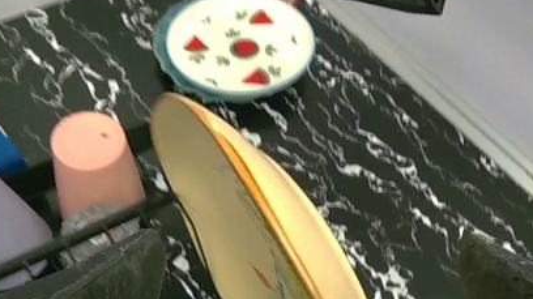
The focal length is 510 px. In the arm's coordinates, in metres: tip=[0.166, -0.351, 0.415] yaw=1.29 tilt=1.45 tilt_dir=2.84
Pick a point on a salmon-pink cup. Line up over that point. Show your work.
Salmon-pink cup: pixel (96, 169)
Going straight down, the gripper lands at: (303, 270)
Offset right in the picture ≈ -0.145 m
Offset up in the picture ≈ 0.179 m
Picture right, in the arm's axes = (cos(yaw), sin(yaw)) = (cos(1.29), sin(1.29)) = (0.277, 0.961)
Picture up, in the arm's axes = (-sin(yaw), cos(yaw)) = (-0.961, 0.277)
Move = offset right · picture right + offset up · picture up = -0.145 · (0.277, 0.961) + 0.179 · (-0.961, 0.277) = (-0.212, -0.090) m
Goal = tip + move = (0.166, -0.351) + (-0.212, -0.090) = (-0.046, -0.441) m
Length of the move = √((-0.212)² + (-0.090)²) = 0.230 m
Lined up already (within 0.02 m)? 0.230 ≥ 0.02, so no
